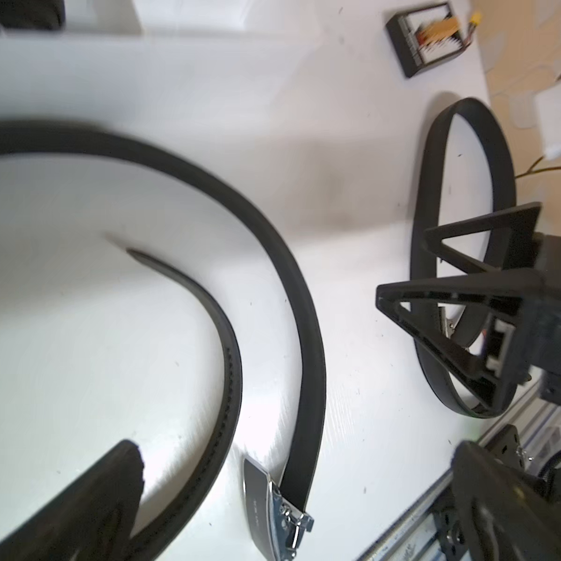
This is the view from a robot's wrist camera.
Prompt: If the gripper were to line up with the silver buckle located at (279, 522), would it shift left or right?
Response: left

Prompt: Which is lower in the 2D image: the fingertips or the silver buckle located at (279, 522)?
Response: the silver buckle located at (279, 522)

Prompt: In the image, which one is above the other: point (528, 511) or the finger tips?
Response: the finger tips

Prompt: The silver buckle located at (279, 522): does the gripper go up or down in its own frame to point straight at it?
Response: down

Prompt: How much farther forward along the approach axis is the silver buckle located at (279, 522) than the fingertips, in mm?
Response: 69

